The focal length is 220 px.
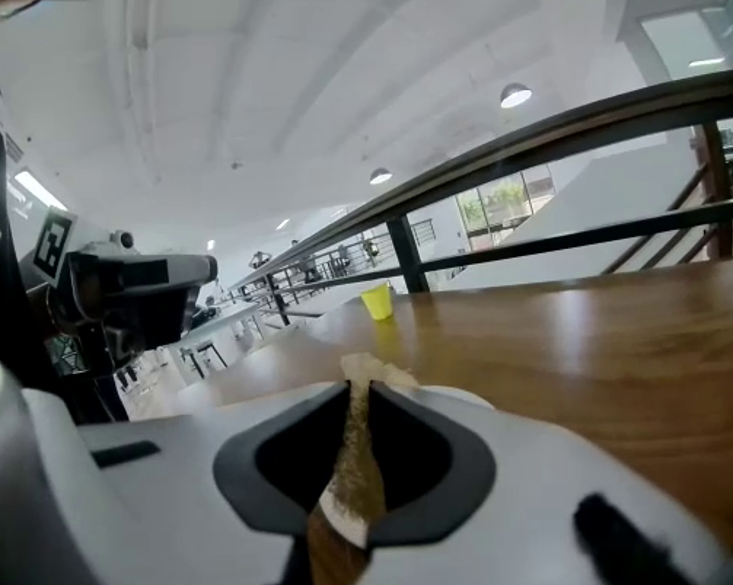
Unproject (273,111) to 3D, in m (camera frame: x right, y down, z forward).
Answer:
(-1.489, -2.867, 2.621)

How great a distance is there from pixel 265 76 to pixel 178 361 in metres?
3.49

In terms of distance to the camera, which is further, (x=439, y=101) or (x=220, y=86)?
(x=439, y=101)

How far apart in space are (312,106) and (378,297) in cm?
401.0

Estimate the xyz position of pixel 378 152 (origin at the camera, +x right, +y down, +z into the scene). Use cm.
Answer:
(30.1, -339.2, 464.0)

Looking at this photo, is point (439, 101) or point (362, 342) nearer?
point (362, 342)

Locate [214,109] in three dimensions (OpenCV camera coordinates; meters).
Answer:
(-2.163, -2.554, 2.073)

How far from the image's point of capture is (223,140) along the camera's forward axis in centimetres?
271.2

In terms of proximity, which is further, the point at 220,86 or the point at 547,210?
the point at 220,86

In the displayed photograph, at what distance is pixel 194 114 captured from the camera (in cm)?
195.1

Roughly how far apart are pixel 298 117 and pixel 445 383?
4.30 metres

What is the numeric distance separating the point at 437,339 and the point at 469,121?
5913 millimetres

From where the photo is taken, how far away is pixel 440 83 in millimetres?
2834

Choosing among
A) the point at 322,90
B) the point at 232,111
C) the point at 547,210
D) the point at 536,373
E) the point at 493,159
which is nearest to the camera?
the point at 536,373

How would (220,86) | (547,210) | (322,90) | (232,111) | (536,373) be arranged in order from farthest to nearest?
1. (322,90)
2. (232,111)
3. (220,86)
4. (547,210)
5. (536,373)

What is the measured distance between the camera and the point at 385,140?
4302mm

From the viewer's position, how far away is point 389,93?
2.98 m

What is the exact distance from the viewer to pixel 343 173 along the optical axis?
469.3 cm

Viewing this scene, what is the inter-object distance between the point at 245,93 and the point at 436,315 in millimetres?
3734

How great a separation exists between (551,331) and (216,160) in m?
4.71

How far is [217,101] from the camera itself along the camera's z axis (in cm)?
196.3

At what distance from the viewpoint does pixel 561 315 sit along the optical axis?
0.770 feet

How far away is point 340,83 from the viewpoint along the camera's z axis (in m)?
2.53
